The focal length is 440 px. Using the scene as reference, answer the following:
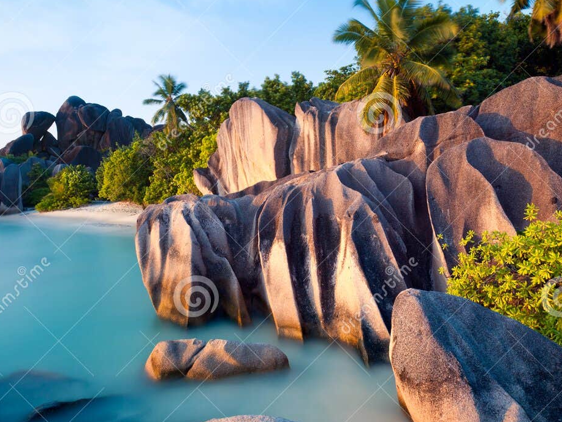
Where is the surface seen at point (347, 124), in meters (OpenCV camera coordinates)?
(1.66, -2.15, 10.91)

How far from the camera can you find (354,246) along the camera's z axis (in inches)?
278

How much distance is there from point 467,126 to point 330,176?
9.07 feet

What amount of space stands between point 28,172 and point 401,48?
101ft

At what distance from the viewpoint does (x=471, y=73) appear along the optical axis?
1550 cm

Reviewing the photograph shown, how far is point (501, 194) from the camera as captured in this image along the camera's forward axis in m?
6.99

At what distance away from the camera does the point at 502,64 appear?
59.6 ft

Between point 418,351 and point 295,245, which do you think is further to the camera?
point 295,245

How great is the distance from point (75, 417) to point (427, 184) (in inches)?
250

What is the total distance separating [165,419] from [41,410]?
182cm

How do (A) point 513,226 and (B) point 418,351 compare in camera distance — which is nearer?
(B) point 418,351

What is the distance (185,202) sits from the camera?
9761 millimetres

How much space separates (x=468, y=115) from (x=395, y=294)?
158 inches

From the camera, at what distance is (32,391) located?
6.84m

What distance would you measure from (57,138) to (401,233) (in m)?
44.4

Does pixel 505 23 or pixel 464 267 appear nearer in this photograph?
pixel 464 267

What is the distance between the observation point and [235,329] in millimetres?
8498

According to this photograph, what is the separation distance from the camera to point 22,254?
17.4 m

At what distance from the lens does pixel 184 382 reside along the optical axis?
6483 mm

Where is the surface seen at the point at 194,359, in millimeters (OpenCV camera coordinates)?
(-1297, 2239, 6619)

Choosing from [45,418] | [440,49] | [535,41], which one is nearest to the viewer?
[45,418]

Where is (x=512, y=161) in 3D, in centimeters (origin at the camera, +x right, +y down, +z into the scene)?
(374, -81, 705)

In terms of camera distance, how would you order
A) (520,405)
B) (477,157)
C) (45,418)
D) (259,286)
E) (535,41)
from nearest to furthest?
(520,405) → (45,418) → (477,157) → (259,286) → (535,41)
